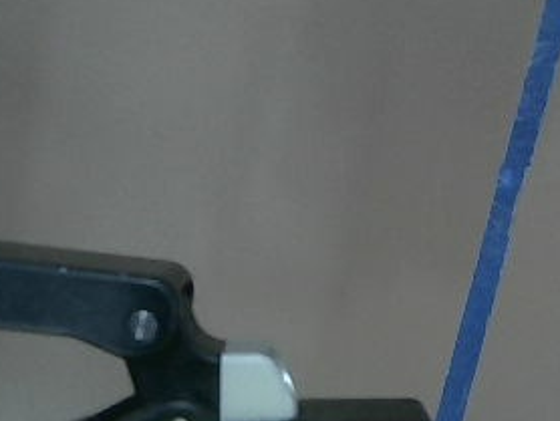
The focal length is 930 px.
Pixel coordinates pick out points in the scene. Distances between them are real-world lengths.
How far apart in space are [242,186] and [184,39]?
0.067 m

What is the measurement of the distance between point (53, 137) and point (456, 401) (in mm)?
219

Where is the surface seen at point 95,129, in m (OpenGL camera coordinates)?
(-0.082, 0.036, -0.422)

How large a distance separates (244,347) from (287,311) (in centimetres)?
20.3

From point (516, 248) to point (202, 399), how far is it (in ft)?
0.588

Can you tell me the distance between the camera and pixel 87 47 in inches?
16.47

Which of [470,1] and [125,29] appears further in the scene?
[125,29]

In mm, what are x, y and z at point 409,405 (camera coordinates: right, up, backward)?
(25, -37, -177)

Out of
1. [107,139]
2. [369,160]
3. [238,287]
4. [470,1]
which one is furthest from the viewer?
[107,139]

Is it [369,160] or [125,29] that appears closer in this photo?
[369,160]

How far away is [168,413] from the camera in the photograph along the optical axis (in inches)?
6.80

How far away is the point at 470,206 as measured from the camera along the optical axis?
1.081 ft

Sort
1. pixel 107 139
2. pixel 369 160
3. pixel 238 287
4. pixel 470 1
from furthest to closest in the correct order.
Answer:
1. pixel 107 139
2. pixel 238 287
3. pixel 369 160
4. pixel 470 1

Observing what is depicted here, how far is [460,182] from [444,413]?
0.087 meters

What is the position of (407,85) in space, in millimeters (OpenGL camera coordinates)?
(47, 46, -337)

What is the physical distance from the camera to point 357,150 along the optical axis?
351mm

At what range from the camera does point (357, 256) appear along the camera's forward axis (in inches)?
14.06

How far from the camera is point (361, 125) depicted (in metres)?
0.350

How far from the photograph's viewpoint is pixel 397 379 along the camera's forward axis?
35.5 cm

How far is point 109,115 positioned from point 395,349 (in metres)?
0.164

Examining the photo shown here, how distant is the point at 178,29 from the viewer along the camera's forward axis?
0.390 m

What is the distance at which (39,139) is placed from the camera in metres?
0.441
